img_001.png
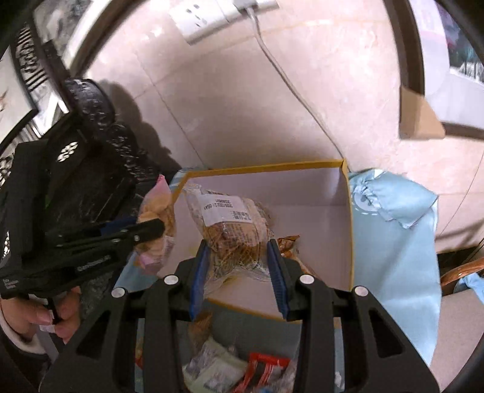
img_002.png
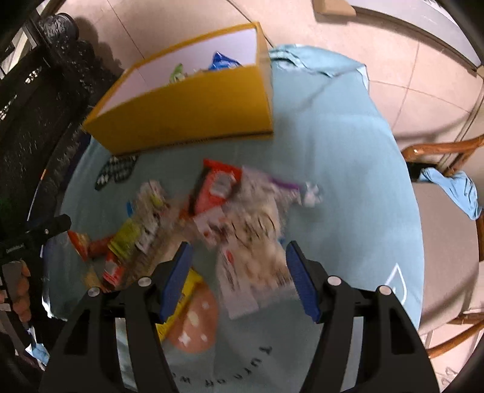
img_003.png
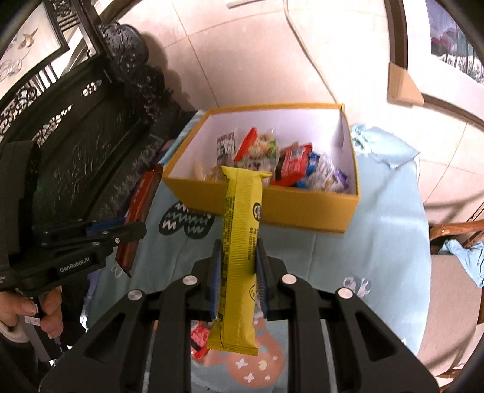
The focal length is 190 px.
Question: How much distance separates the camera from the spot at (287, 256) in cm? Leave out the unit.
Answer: 29.5

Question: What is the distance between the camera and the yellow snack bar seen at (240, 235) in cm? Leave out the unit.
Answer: 11.1

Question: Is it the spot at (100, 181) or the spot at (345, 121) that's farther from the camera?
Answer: spot at (100, 181)

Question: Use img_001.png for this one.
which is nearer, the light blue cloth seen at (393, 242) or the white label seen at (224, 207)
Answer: white label

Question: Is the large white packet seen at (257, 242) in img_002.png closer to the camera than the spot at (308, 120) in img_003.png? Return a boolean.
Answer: true

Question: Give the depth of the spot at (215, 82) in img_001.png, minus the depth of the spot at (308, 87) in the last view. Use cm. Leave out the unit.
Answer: -7.2

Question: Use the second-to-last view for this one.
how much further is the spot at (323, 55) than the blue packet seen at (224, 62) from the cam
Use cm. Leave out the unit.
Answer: 7.2

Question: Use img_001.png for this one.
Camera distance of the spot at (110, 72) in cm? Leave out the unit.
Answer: 30.9

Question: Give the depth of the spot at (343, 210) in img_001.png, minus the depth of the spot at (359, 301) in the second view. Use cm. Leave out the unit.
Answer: 25.6

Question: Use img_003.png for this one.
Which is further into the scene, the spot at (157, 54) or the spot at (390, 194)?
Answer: spot at (157, 54)

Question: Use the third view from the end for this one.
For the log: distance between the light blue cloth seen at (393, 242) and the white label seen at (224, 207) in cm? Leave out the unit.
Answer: 30.9

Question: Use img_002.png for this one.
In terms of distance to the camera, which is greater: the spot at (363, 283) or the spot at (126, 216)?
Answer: spot at (126, 216)

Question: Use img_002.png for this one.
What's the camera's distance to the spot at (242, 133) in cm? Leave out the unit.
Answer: 25.0

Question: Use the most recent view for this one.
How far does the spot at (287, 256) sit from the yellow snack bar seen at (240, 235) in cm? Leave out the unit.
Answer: 21.4

